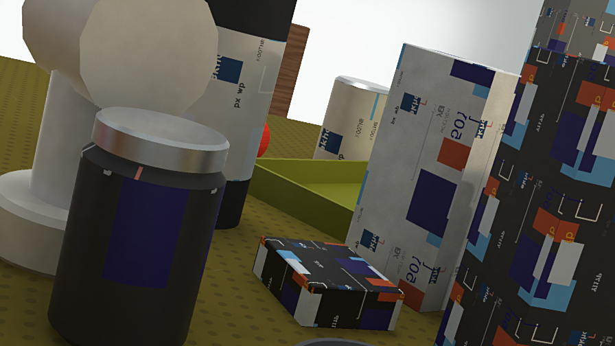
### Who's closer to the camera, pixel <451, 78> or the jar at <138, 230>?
jar at <138, 230>

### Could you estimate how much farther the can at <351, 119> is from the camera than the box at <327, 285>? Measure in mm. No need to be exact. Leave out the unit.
420

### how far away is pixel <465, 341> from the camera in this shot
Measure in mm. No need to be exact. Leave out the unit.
401

